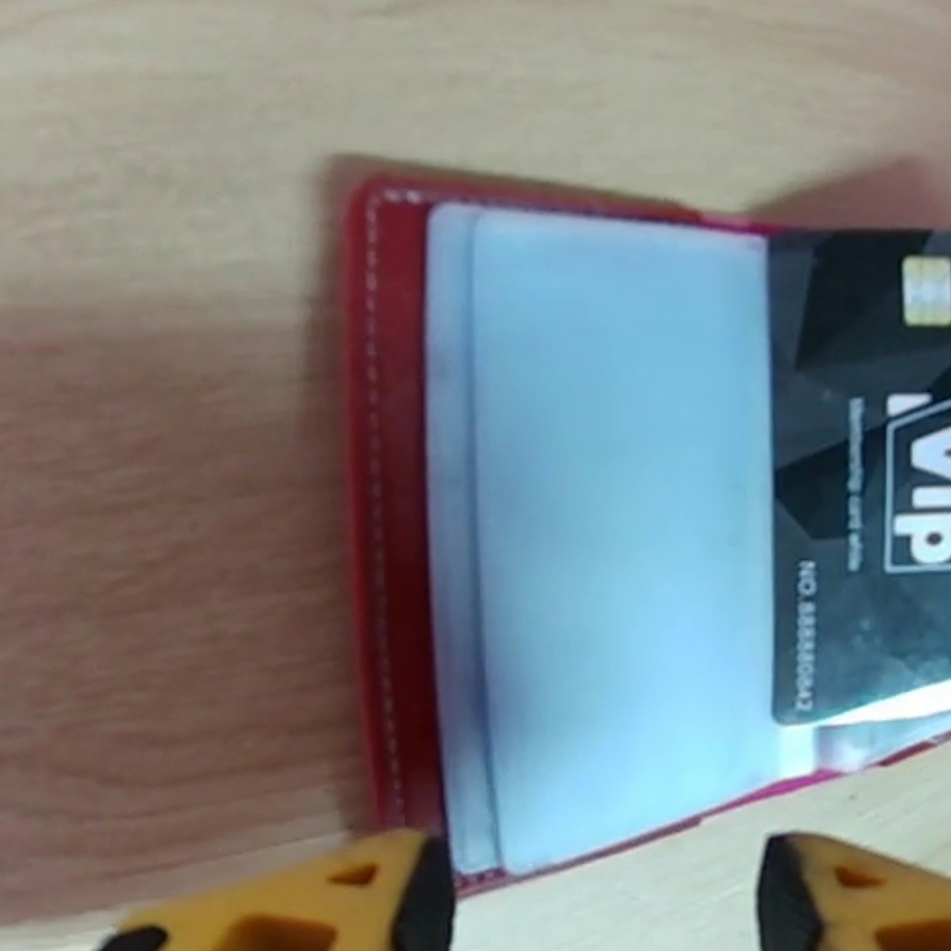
Give the vertical distance between the gripper's pointing direction and the wallet @ (693, 559) in the hand-mounted camera view. Measure in centimetres.
=> up by 0.9 centimeters
Would lining up on the wallet @ (693, 559) mean heading right?
A. Yes
B. No
=> A.
Still short of the wallet @ (693, 559) after the jaws advance 9 centimeters straight ahead?
A. No
B. Yes
=> A.
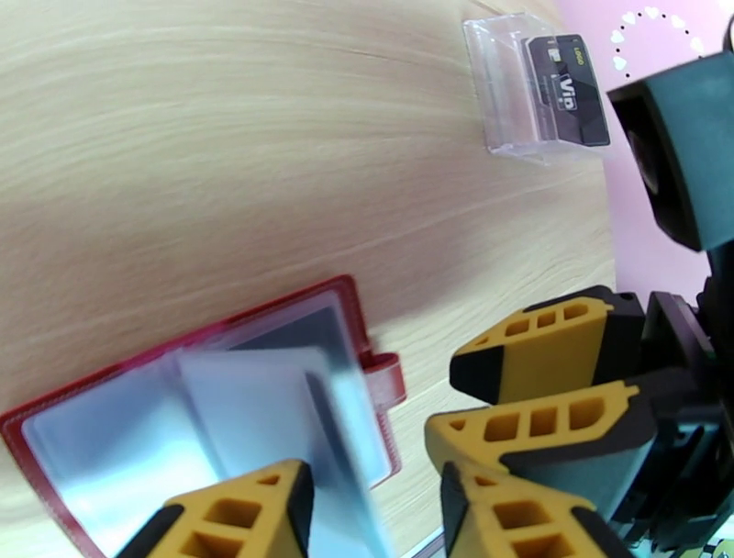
Give the vertical distance between the gripper's pointing direction and the card holder @ (149, 397) in the hand-mounted camera view. Measure in centimetres.
=> up by 0.2 centimeters
Would lining up on the black credit card @ (567, 88) mean heading right?
A. Yes
B. No
=> A.
Still short of the black credit card @ (567, 88) after the jaws advance 27 centimeters straight ahead?
A. No
B. Yes
=> A.
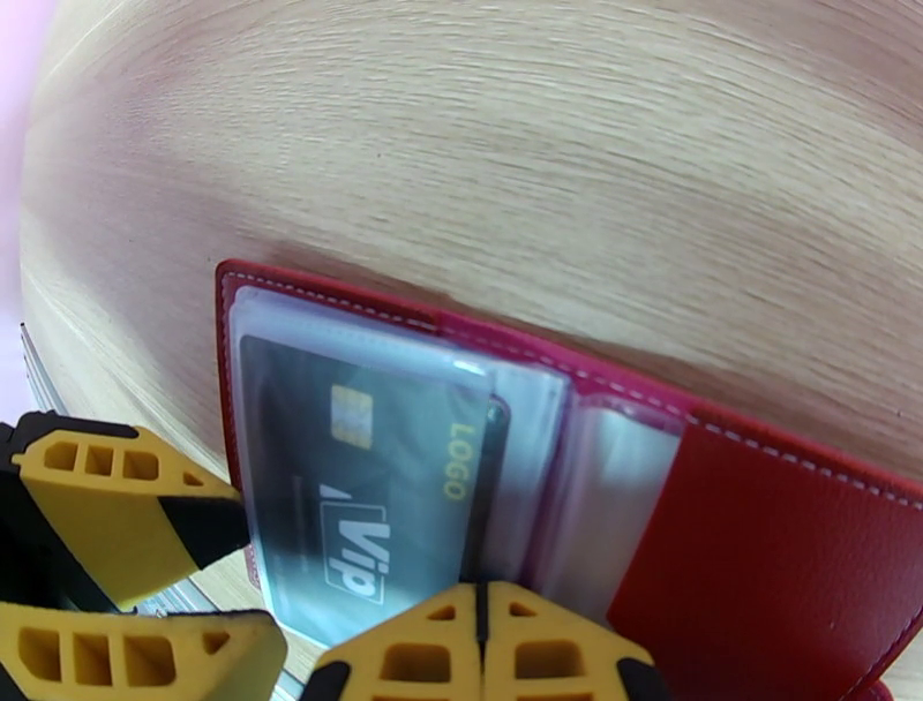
Give the vertical distance between the gripper's pointing direction and the card holder @ (722, 558) in the hand-mounted camera view.
A. up by 2.6 centimeters
B. down by 2.6 centimeters
=> A.
Would lining up on the grey credit card @ (367, 480) mean heading right?
A. No
B. Yes
=> A.
